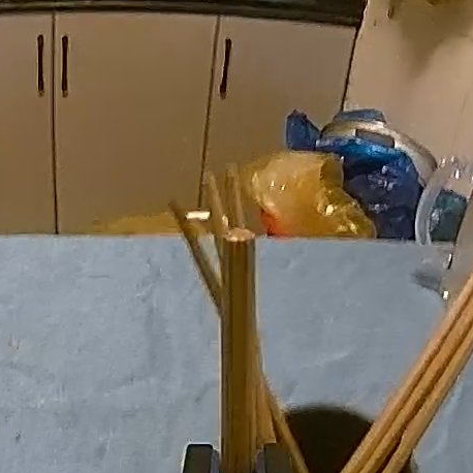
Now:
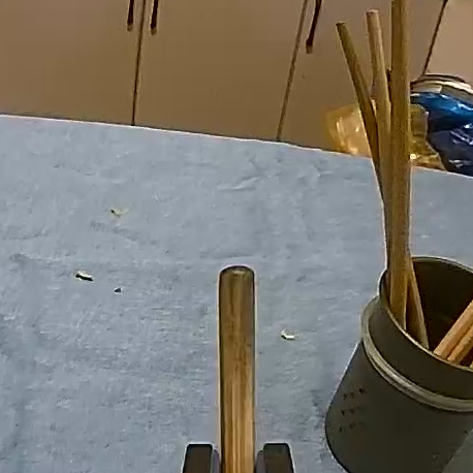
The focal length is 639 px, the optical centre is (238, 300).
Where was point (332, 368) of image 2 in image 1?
out of view
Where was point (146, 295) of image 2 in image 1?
[44, 438]
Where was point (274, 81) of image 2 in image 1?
[191, 130]
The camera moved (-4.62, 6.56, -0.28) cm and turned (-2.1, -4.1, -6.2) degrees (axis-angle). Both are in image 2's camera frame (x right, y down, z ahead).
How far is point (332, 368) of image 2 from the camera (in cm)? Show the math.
Match in image 1: out of view, so can't triangulate
Depth ~ 38.6 cm
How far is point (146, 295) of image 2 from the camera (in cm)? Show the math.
Match in image 1: (44, 438)
Lens distortion: too large to triangulate
Depth ~ 40.8 cm
